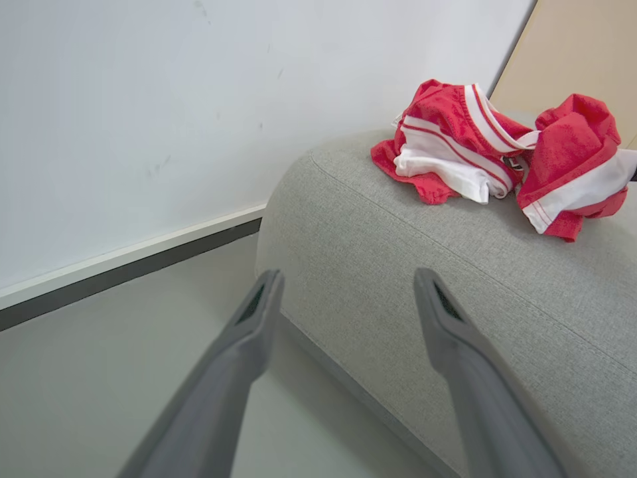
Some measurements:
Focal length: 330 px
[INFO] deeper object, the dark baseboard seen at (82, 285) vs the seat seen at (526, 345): dark baseboard
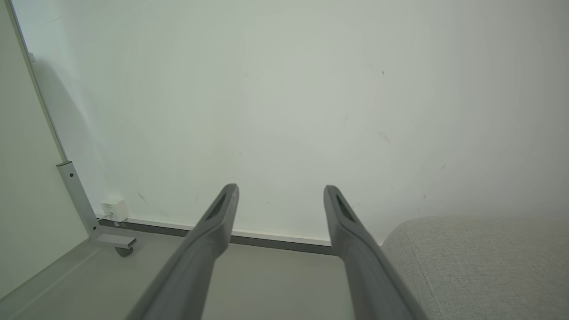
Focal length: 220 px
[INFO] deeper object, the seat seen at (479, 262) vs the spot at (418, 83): spot at (418, 83)
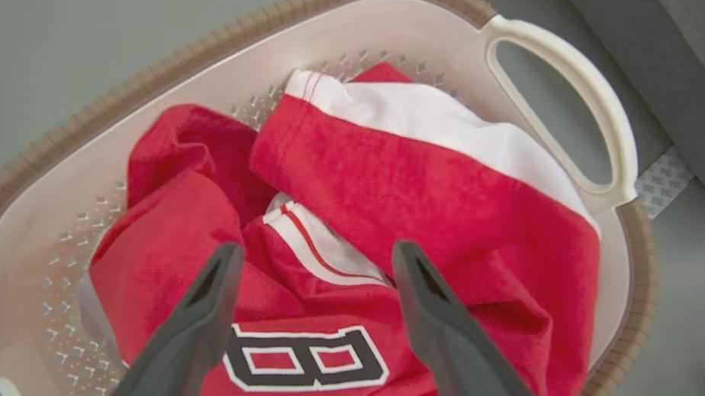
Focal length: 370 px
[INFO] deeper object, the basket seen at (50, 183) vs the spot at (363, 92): spot at (363, 92)
